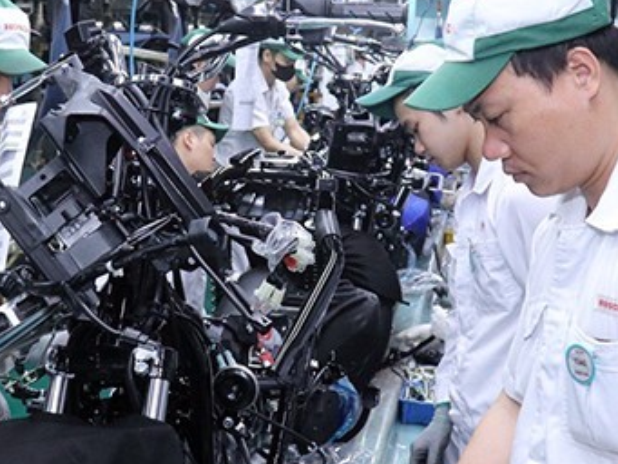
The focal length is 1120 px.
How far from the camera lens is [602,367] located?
5.32 feet

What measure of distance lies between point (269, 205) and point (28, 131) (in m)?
2.81

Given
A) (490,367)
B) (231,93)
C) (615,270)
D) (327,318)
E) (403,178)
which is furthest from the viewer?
(231,93)

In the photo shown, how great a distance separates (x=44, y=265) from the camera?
2.13 metres

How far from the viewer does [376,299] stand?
15.6 feet

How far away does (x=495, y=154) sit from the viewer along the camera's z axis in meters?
1.68

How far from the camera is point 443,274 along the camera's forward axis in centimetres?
799

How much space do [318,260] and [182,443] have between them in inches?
63.2

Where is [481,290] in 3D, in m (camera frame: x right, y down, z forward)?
(0.47, 0.16, 3.17)

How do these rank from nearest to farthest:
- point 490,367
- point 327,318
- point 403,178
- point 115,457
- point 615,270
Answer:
point 615,270, point 115,457, point 490,367, point 327,318, point 403,178

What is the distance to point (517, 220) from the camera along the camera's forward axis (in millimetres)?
2913

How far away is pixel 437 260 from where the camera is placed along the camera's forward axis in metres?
8.69

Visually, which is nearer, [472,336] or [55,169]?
[55,169]

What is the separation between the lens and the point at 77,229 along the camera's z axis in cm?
220

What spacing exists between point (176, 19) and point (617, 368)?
722 centimetres

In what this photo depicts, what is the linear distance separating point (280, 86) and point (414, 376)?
3.18m

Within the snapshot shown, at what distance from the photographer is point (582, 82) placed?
1.63 m

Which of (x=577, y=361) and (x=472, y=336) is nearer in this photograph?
(x=577, y=361)

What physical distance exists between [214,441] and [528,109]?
141 cm

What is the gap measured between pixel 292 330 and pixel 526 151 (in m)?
2.00

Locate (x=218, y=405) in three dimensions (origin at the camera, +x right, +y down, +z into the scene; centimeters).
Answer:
(-22, 43, 277)

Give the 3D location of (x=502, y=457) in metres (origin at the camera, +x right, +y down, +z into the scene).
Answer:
(0.34, 0.40, 2.04)

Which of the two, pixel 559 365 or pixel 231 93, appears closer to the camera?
pixel 559 365
